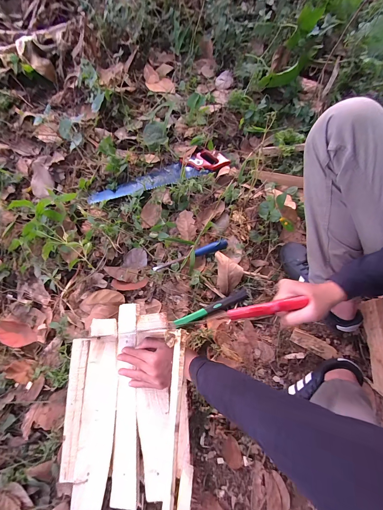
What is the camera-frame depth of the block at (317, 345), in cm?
65.3
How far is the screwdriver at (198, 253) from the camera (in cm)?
70.3
